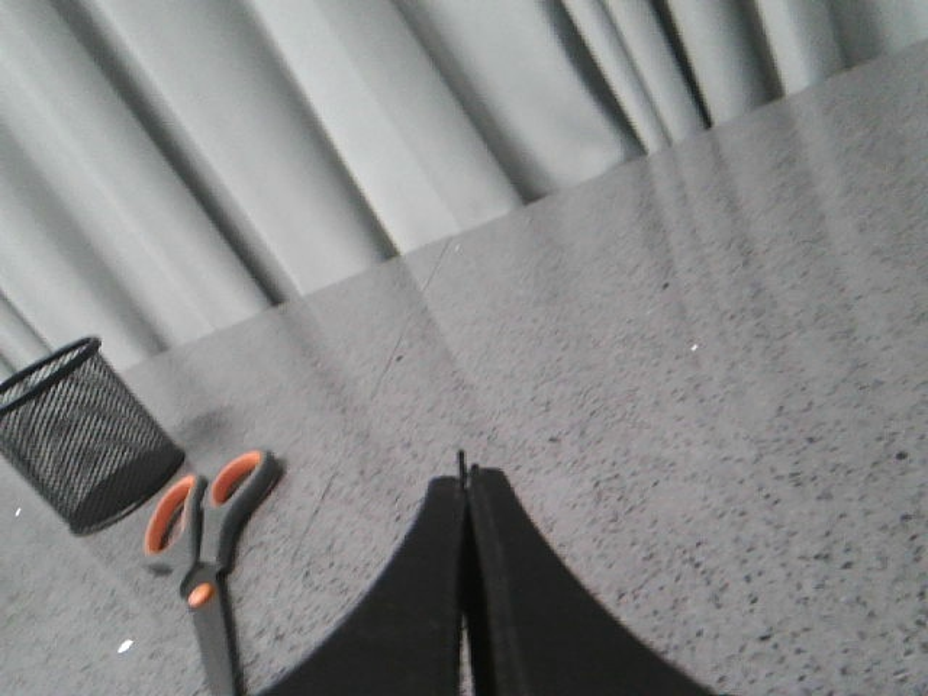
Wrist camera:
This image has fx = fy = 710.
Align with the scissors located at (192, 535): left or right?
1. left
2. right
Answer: 1.
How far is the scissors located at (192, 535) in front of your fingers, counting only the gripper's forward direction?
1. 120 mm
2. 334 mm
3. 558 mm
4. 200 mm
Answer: 4.
